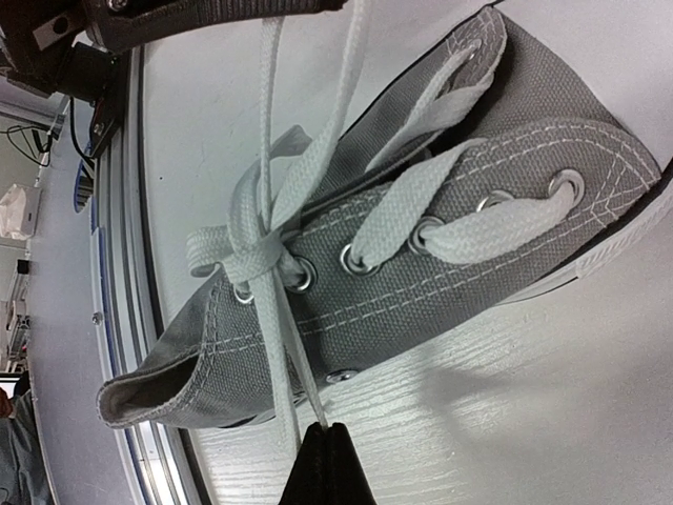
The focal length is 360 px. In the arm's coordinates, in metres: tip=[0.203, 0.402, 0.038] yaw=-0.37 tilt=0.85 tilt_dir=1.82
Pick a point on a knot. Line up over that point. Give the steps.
Knot: at (252, 253)
Spot straight below the gripper: (396, 404)
Gap right in the image ≈ -0.006 m
Gap up in the image ≈ 0.049 m
Image right, in the arm's axes = (cos(yaw), sin(yaw)) = (cos(-0.37), sin(-0.37)) = (0.932, -0.362)
Image up, in the arm's axes = (-sin(yaw), cos(yaw)) = (0.362, 0.932)
Move = gap right × image right + gap up × image up = -0.006 × (0.932, -0.362) + 0.049 × (0.362, 0.932) = (0.012, 0.048) m
Goal = tip + move = (0.203, 0.402) + (0.012, 0.048) = (0.215, 0.450) m
Length of the move = √(0.012² + 0.048²) = 0.049 m
Lined up to begin with (within 0.02 m)? 0.049 ≥ 0.02, so no
